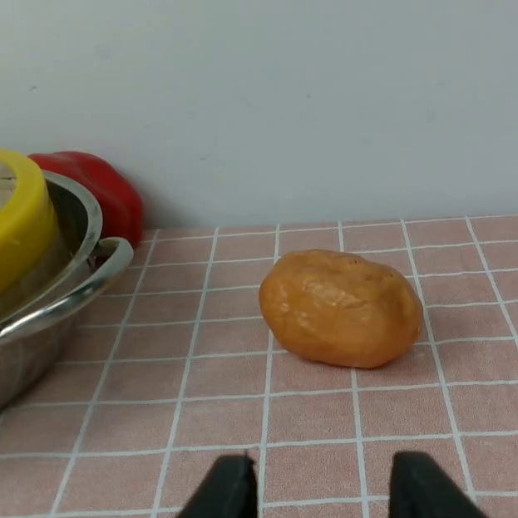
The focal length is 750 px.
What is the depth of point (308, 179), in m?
0.566
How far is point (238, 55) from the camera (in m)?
0.514
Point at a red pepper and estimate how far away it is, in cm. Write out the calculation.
Position in the image: (77, 165)
Endpoints: (62, 151), (141, 236)
Span in pixels = √((141 − 62)² + (236 − 151)²) = 116 px
Physical span ≈ 8.1 cm
Depth = focal length × physical span / span in pixels = 750 × 8.1 / 116 = 52.4 cm
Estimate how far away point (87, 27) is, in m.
0.509
